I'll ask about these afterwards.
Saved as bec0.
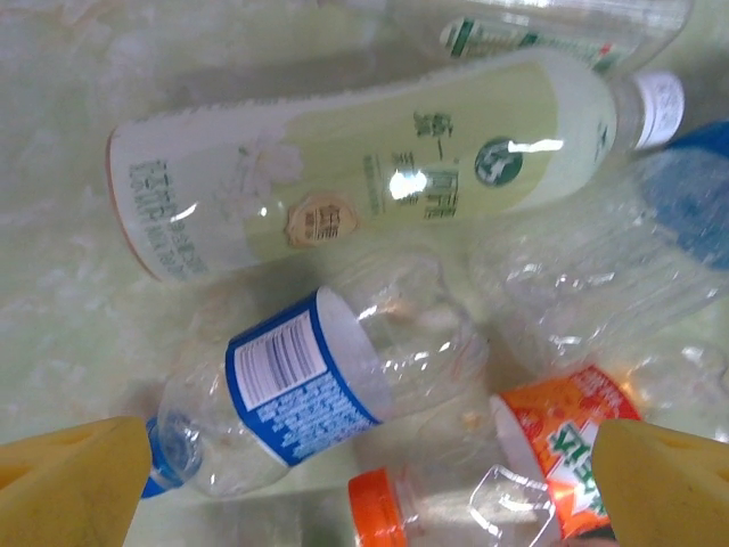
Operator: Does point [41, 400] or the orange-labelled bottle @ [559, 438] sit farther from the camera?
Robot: Point [41, 400]
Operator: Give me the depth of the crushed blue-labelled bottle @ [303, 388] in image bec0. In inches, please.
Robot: 6.0 inches
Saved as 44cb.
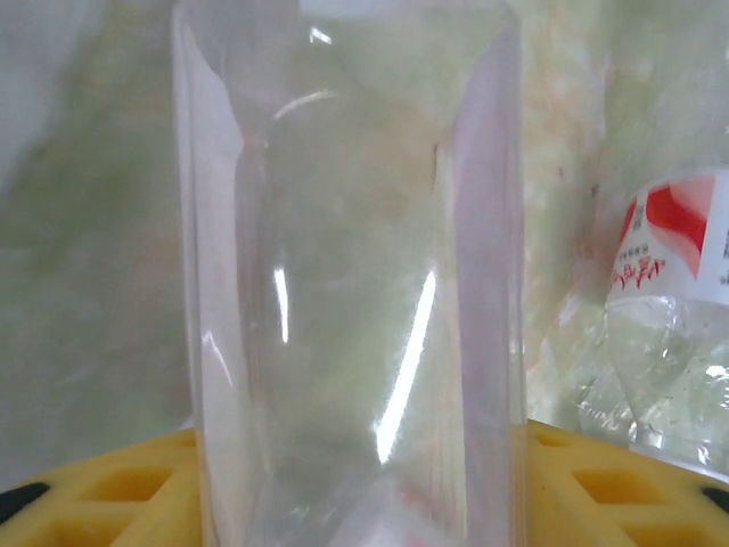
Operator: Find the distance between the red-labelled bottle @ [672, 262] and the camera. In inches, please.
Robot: 6.1 inches
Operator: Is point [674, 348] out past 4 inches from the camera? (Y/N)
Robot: Y
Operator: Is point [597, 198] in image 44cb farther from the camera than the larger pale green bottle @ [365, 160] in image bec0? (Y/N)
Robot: Y
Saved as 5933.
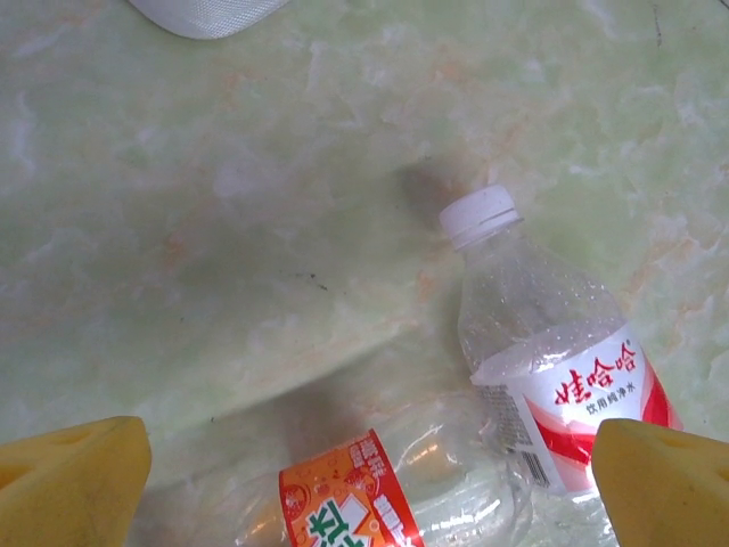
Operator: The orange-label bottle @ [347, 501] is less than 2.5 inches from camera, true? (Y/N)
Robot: N
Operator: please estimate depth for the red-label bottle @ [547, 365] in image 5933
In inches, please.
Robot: 6.4 inches
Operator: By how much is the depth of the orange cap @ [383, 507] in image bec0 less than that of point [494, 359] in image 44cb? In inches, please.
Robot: 1.3 inches
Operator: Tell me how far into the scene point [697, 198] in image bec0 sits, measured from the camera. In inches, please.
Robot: 7.1 inches
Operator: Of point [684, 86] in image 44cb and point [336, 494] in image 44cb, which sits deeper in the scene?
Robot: Point [684, 86] in image 44cb
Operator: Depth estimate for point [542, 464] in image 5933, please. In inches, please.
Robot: 6.6 inches
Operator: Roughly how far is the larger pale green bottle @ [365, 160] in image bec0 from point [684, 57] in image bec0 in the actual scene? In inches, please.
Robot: 7.1 inches
